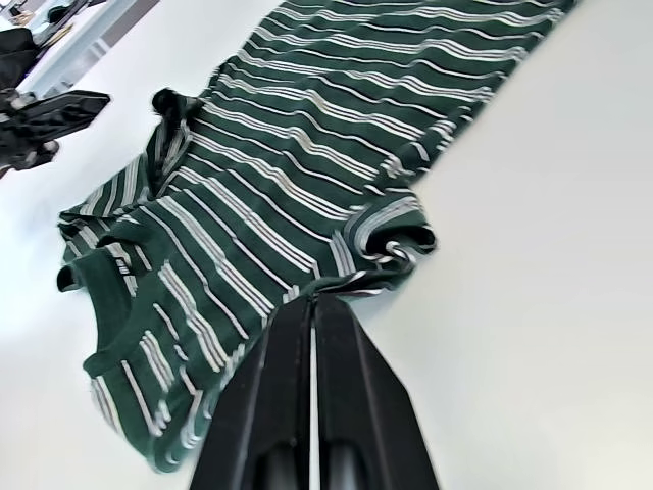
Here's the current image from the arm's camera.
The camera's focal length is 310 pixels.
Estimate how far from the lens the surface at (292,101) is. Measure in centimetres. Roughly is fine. Around 28 cm.
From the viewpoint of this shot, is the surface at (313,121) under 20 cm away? No.
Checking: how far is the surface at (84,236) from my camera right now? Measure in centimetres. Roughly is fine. Around 31 cm.
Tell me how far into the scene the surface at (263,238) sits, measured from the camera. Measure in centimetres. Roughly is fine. Around 22 cm.
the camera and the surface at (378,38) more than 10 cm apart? Yes.
